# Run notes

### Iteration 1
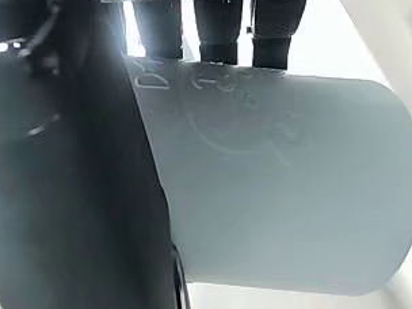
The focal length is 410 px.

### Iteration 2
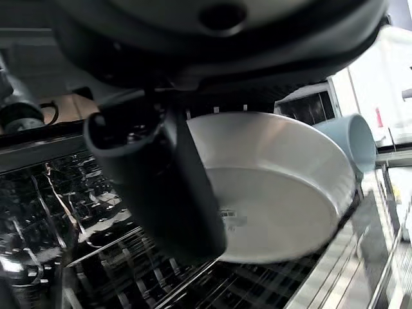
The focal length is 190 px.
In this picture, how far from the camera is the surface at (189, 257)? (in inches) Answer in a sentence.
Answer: The camera is 3.5 inches from the surface at (189, 257).
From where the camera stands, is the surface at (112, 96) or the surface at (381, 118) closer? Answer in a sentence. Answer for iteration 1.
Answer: The surface at (112, 96) is the nearer one.
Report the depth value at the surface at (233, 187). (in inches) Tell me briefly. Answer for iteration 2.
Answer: Roughly 3.6 inches.
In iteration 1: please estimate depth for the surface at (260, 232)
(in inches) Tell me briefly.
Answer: Approximately 4.3 inches.
